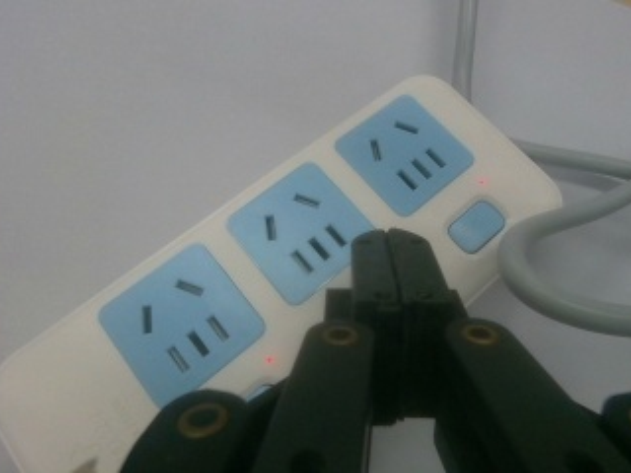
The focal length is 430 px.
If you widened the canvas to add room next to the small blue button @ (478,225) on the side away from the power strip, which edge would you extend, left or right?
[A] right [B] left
[A]
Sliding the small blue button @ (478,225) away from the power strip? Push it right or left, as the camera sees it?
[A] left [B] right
[B]
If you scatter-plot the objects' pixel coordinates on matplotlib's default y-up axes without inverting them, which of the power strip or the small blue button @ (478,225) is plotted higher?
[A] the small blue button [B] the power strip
[B]
